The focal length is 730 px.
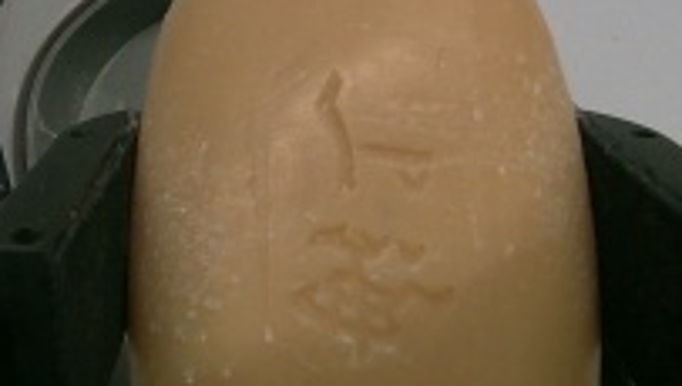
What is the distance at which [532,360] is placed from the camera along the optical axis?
0.252ft

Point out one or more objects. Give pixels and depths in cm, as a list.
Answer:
- soap dish (52, 48): 12.8 cm

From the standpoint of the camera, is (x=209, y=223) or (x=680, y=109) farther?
(x=680, y=109)

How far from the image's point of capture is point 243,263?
0.243 feet

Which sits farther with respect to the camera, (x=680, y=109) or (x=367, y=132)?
(x=680, y=109)

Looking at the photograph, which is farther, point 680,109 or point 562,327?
point 680,109

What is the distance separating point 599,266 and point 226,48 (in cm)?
5.1

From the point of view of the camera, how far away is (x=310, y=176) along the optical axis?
0.247ft

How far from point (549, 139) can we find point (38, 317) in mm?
57

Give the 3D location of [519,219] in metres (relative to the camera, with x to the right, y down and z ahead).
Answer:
(0.018, 0.003, 0.079)

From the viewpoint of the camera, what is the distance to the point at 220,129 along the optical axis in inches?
3.08

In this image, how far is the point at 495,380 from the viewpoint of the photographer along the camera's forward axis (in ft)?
0.246

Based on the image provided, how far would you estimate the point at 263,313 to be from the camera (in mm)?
73

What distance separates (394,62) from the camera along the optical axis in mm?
79

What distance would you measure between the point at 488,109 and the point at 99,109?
0.084 metres

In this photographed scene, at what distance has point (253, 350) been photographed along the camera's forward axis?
72 mm

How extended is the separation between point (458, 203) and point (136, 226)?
0.036 m

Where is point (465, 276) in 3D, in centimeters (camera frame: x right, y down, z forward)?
(1.2, 0.8, 7.5)
